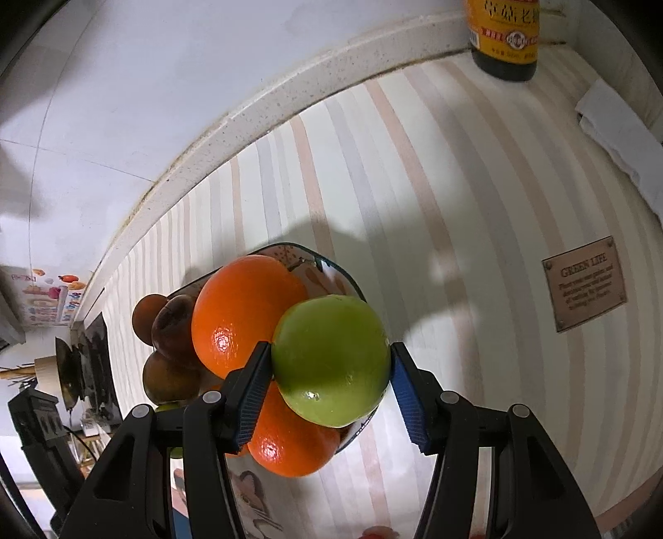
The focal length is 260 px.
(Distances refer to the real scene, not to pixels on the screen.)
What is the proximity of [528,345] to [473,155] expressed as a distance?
13.4 cm

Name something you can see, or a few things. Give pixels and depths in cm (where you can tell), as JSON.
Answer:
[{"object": "striped table covering", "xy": [414, 186], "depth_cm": 16.5}, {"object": "brown plaque", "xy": [584, 284]}, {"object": "dark sauce bottle", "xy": [503, 37]}]

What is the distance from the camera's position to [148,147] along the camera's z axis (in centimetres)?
20.5

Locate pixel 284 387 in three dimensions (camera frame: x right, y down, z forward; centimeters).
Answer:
(-1.9, 4.4, 10.1)

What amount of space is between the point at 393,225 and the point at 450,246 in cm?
4.2

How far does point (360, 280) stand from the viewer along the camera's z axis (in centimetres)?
17.8

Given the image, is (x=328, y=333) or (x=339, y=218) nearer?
(x=328, y=333)

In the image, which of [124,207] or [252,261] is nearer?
[252,261]

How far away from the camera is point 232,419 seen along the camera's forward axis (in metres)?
0.064

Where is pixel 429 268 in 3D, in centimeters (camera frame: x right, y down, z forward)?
(6.5, -0.9, 15.8)

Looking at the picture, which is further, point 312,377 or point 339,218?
point 339,218

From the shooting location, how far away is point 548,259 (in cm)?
12.1

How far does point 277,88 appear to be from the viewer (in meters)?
0.184

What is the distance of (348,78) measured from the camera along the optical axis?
0.608 feet

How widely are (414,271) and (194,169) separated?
0.883 feet

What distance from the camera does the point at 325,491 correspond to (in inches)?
6.84

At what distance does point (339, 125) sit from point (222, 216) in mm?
150

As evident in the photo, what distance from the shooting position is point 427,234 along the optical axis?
0.160 m
